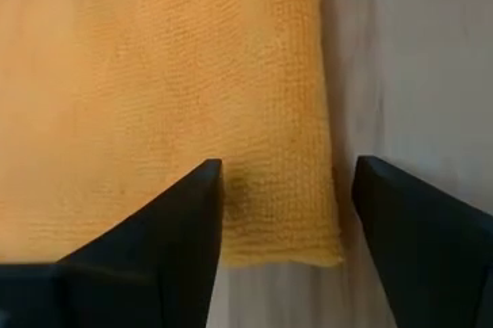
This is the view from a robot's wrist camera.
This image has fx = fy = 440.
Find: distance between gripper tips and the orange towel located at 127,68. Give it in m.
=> The orange towel located at 127,68 is 0.073 metres away.
